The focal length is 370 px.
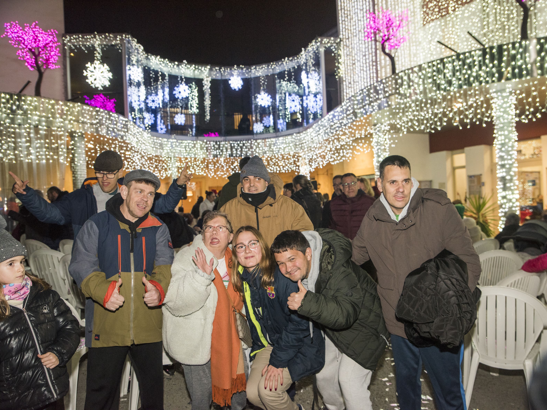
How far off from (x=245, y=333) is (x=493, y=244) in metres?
4.43

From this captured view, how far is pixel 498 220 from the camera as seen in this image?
9.63m

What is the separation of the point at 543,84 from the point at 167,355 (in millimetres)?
9688

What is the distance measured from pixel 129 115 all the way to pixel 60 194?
45.4ft

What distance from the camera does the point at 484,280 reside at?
14.6 ft

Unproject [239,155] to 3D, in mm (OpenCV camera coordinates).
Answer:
(-2017, -3008, 22420)

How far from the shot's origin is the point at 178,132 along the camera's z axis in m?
24.6

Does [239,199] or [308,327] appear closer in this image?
[308,327]

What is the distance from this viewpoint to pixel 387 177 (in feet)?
7.84

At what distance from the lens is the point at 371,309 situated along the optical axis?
2.54 metres

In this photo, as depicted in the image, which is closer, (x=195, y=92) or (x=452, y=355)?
(x=452, y=355)

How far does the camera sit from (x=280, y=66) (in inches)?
949

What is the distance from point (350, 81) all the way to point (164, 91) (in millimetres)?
11758

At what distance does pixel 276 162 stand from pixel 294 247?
840 inches

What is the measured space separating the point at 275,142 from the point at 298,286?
19150mm

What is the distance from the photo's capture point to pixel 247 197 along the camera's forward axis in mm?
3240

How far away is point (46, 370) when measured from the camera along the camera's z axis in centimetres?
215

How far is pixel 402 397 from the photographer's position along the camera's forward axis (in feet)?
7.99

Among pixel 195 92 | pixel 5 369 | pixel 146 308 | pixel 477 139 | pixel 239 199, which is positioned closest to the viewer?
pixel 5 369

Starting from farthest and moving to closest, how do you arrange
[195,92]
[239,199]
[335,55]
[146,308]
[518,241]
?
[195,92], [335,55], [518,241], [239,199], [146,308]

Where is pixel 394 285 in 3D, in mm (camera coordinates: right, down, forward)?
(784, 517, 2383)

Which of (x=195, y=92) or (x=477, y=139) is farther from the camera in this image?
(x=195, y=92)

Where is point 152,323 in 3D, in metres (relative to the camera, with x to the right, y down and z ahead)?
(-0.80, 0.79, 2.48)
